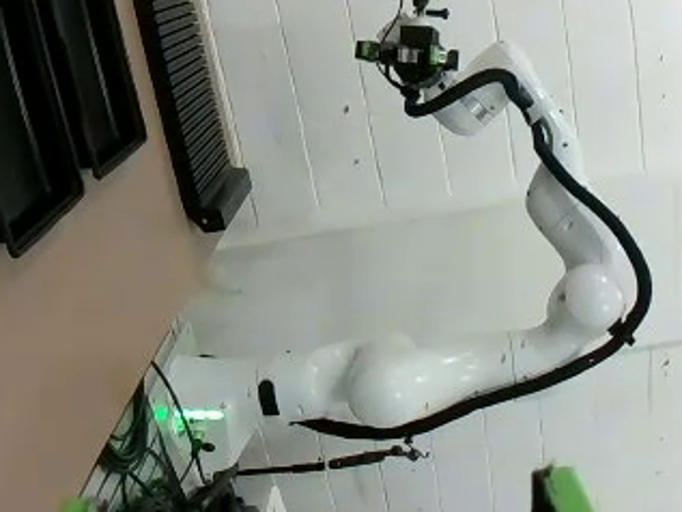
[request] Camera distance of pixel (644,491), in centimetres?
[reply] 252.5
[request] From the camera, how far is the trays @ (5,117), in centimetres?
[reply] 56.6
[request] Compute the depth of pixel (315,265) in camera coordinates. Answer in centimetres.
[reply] 224.0
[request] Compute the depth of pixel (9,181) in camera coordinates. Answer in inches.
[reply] 22.2
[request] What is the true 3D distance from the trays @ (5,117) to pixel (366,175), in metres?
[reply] 1.663
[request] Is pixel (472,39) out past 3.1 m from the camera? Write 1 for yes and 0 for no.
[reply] 0
